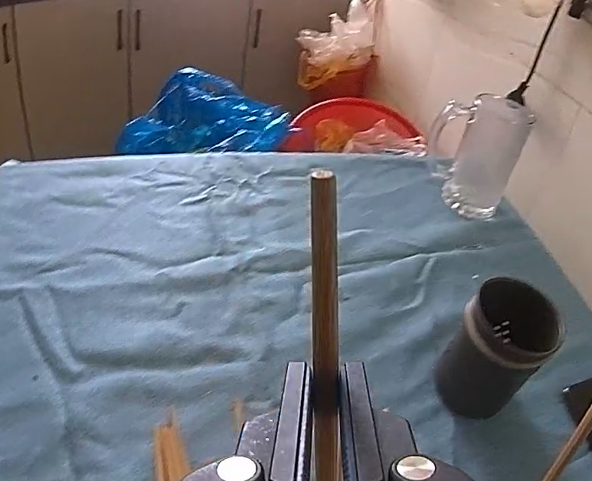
From this vantage point, how far off is the dark round holder seen at (503,358) (centimetres)? -> 31.2 cm
In this image, is the spot at (71,449) over 10 cm away from the camera? -> Yes
Is the spot at (574,23) less than 100 cm out from the lens? -> Yes
Quick one: depth of the spot at (204,200) (centimetres)? -> 53.3 cm
From where this photo was taken, how far away is the spot at (182,83) (centimetres)? -> 91.9 cm
